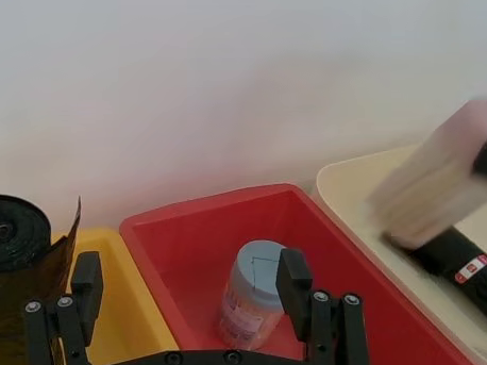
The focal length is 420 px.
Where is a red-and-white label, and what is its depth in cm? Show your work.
Pixel: (479, 262)
Edge pixels: (456, 281), (486, 256)
Apparent size = sqrt((486 - 456)**2 + (281 - 256)**2) = 39 px
Physical size ~ 3.8 cm
Depth = focal length * physical size / apparent size = 420 * 3.8 / 39 = 40.9 cm
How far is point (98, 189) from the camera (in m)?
0.351
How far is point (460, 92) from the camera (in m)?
0.526
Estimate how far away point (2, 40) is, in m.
0.241
